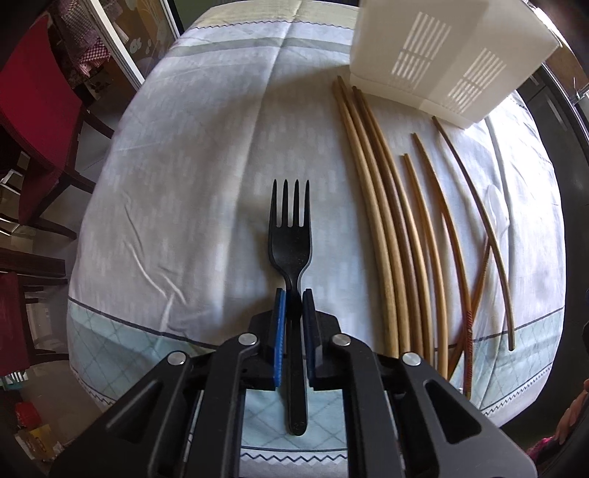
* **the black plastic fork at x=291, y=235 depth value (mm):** 130
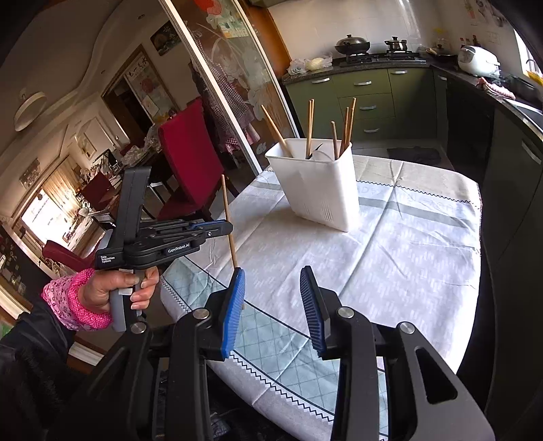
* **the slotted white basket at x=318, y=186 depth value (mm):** 317
